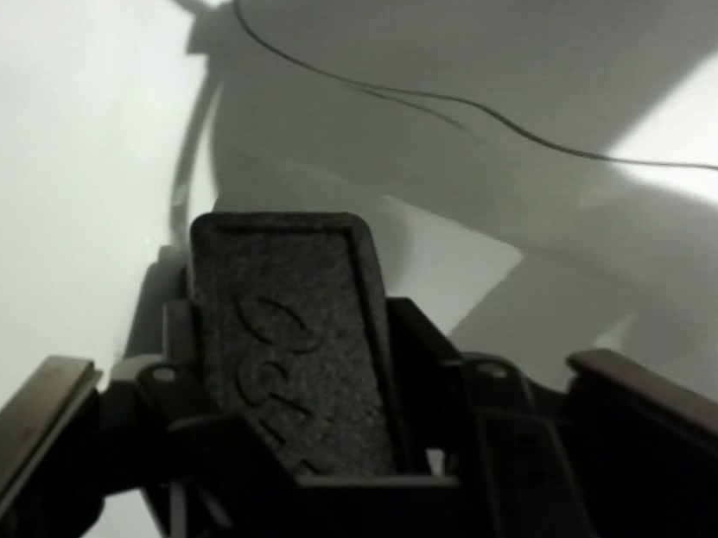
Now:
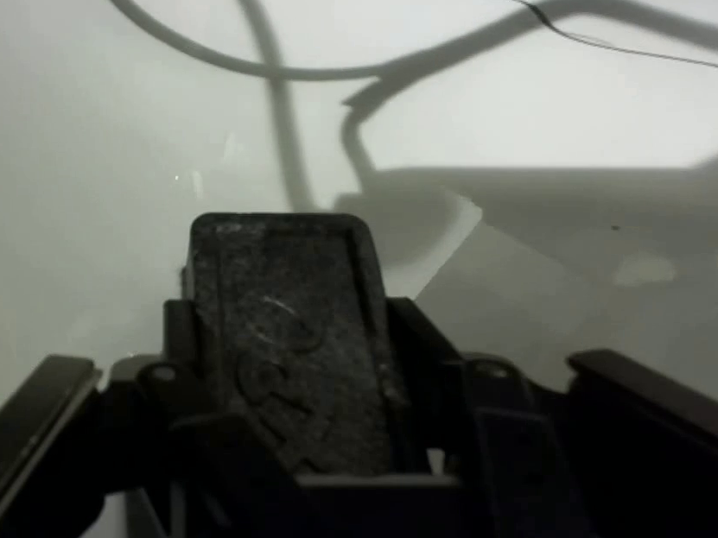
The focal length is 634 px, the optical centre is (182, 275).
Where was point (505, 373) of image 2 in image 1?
on the gripper
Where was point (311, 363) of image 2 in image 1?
moved
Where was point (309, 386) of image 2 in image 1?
moved
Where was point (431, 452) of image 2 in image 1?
on the gripper
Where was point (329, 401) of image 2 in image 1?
moved
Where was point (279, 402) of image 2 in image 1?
moved
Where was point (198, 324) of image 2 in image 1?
on the gripper
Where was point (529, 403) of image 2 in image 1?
on the gripper
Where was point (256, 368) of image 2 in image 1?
moved
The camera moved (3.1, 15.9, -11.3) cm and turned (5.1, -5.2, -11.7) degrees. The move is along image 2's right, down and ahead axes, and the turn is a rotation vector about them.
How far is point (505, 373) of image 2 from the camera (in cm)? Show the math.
Same point in image 1: it moves with the camera, so can't triangulate
Estimated depth ≈ 12.5 cm
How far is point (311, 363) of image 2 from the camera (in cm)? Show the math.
Same point in image 1: it moved, so can't triangulate
Estimated depth ≈ 14.4 cm
